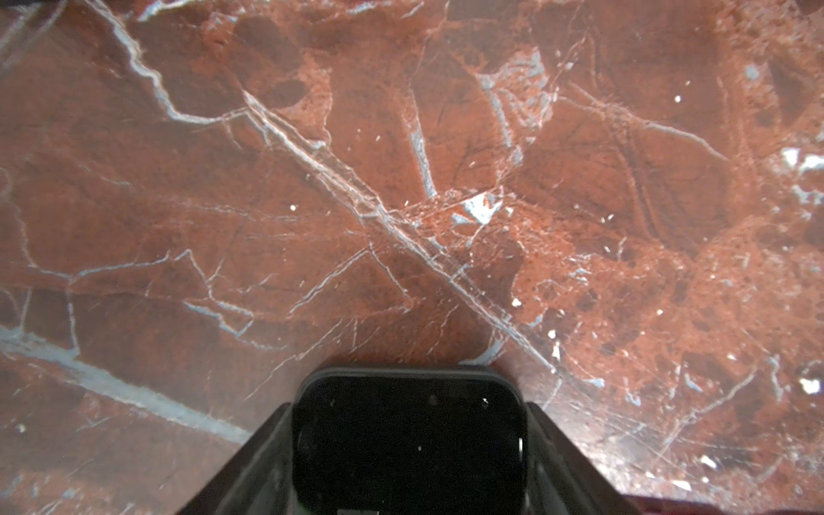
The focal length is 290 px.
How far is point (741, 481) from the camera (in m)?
0.096
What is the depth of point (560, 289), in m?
0.099
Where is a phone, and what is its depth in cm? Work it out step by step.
Location: (410, 442)
Edges: (292, 441), (526, 441)
Size in pixels = 526 - 292 = 234 px
Physical size ~ 7.1 cm
Depth = focal length * physical size / size in pixels = 290 * 7.1 / 234 = 8.8 cm
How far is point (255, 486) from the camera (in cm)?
7.0
